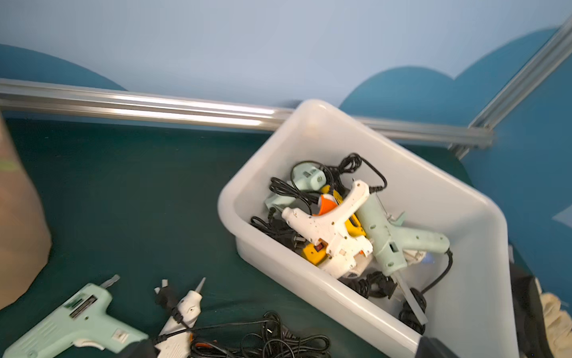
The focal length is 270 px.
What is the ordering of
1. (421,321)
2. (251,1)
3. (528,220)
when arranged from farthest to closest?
(528,220) > (251,1) > (421,321)

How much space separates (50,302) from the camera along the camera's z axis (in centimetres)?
30.9

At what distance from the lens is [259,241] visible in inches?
11.56

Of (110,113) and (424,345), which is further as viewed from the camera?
(110,113)

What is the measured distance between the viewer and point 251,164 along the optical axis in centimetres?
34.6

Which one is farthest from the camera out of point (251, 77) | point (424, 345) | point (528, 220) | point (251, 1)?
point (528, 220)

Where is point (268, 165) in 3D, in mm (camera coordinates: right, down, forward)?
(-25, -16, 376)

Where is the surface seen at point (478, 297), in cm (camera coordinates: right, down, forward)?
(27.3, 15.7, 37.2)

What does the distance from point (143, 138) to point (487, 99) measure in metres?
0.777

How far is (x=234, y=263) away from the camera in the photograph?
0.391 meters

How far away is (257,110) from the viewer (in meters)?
0.492

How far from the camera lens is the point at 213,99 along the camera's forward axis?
499mm

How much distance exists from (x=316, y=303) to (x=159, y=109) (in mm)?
370

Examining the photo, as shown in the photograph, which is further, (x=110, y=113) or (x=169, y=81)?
(x=169, y=81)

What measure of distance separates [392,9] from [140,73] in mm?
421

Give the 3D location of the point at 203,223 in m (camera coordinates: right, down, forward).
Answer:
(-0.127, 0.065, 0.414)

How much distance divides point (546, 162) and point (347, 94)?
462mm

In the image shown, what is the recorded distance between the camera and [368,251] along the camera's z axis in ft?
1.257

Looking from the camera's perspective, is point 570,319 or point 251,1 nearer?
point 251,1

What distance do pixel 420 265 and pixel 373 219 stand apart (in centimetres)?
14.6

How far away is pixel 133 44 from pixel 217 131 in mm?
182

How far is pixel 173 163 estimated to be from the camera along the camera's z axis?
18.09 inches

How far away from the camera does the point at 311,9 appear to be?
42.3 cm
